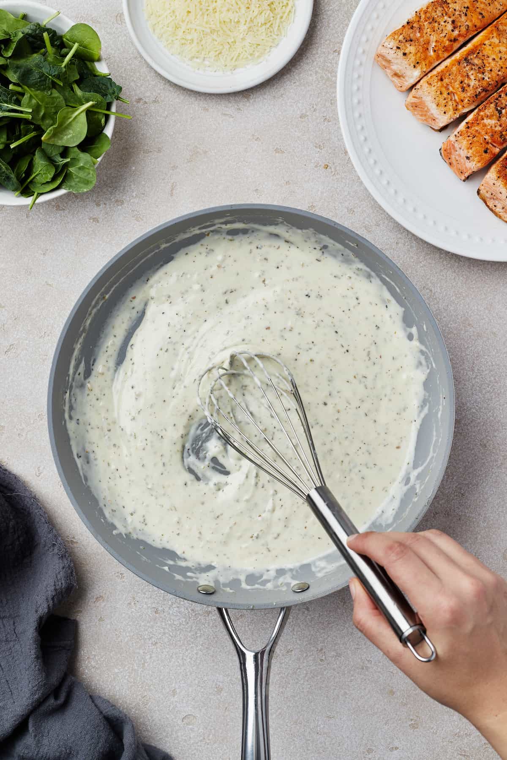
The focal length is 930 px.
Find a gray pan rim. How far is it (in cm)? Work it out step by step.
Location: (217, 212)
Opposite edges: (135, 574), (339, 224)
Size in the image = √((339 − 135)² + (574 − 224)²) = 405 px
True size ≈ 29.0 cm
Distance from the camera = focal length × true size / size in the image = 930 × 29.0 / 405 = 66.6 cm
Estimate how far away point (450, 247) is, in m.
0.704
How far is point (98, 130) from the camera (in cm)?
69.4
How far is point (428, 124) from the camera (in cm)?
71.7
